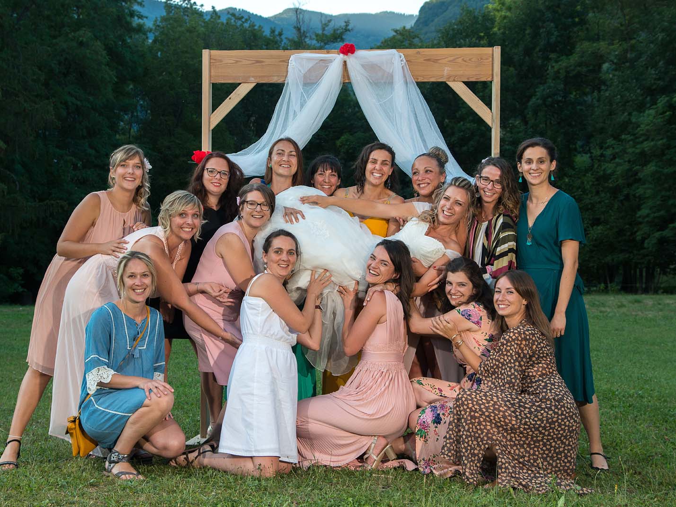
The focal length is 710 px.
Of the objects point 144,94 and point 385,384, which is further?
point 144,94

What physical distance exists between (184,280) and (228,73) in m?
2.77

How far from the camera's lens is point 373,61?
6905mm

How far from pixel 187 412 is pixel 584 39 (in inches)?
1106

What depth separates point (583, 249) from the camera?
96.7 feet

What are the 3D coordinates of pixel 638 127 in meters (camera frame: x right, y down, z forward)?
(10.78, -4.51, 25.46)

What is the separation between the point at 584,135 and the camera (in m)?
29.9

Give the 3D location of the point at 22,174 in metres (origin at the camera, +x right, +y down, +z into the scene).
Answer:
(-10.11, -2.53, 22.57)

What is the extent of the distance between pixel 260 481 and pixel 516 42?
29396mm

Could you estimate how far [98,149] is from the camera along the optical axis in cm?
2482

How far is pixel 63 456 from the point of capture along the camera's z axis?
468 centimetres

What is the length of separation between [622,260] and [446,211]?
2591cm

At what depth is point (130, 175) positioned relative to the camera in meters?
4.62

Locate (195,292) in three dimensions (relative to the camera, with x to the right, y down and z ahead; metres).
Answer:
(-0.93, 0.26, 4.61)

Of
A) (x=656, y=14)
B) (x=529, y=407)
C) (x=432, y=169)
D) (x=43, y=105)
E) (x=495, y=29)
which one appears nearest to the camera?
(x=529, y=407)

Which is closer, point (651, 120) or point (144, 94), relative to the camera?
point (651, 120)

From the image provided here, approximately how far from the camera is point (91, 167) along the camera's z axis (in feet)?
80.9

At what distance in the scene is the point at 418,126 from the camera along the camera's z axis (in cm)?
679

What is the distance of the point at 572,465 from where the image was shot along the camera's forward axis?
3980 millimetres

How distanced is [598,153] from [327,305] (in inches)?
1078

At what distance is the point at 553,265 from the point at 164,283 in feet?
8.10

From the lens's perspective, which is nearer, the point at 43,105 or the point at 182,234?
the point at 182,234

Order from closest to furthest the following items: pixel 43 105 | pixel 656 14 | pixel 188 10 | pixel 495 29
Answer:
pixel 43 105 → pixel 656 14 → pixel 495 29 → pixel 188 10
